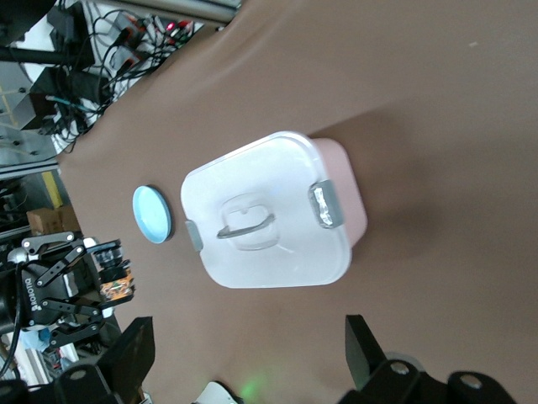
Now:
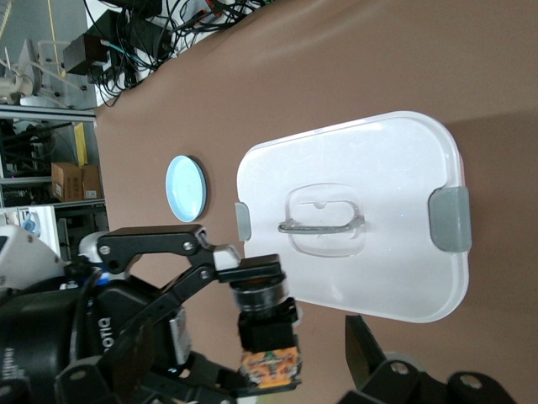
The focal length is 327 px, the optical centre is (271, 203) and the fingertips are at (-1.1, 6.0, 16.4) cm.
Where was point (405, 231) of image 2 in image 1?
[301, 219]
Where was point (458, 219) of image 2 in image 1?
[329, 204]
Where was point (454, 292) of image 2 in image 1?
[340, 256]
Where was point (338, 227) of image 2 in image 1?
[258, 226]
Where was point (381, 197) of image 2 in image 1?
[281, 197]
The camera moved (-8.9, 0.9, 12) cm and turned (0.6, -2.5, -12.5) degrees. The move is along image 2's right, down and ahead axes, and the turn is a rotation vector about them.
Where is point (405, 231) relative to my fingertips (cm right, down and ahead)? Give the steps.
Same point in image 1: (301, 219)
Lens distortion: small
Corrected for the turn = (301, 219) rotated by (-0.6, 2.5, 12.5) degrees = (311, 230)
Shift in x = 311 - 405 = -94 px
Pixels from centre = 311 - 271 = 40 px
Depth = (focal length · move right - pixels from centre · move ahead) / shift = (327 · (-8.9) - 40 · 12) / (-94) = (-2910.3 - 480) / (-94) = -3390.3 / (-94) = 36.1 cm
Right of the camera ≈ 15.0 cm
Down from the camera ≈ 3.1 cm
Offset = (right, down, depth) - fingertips = (15.0, 3.1, 36.1) - (-1.1, 6.0, 16.4) = (16.1, -2.9, 19.7) cm
Would closing now pinch that exact spot? no
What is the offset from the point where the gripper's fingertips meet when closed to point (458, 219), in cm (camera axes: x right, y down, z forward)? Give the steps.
Same point in image 1: (329, 204)
Lens distortion: small
Corrected for the turn = (329, 204) rotated by (-0.6, 2.5, 12.5) degrees = (342, 222)
Shift in x = 342 - 458 = -116 px
Pixels from centre = 342 - 271 = 71 px
Depth = (focal length · move right - pixels from centre · move ahead) / shift = (327 · (-8.9) - 71 · 12) / (-116) = (-2910.3 - 852) / (-116) = -3762.3 / (-116) = 32.4 cm
Right of the camera ≈ 18.8 cm
Down from the camera ≈ 1.6 cm
Offset = (right, down, depth) - fingertips = (18.8, 1.6, 32.4) - (-1.1, 6.0, 16.4) = (19.9, -4.4, 16.0) cm
Would closing now pinch that exact spot? no
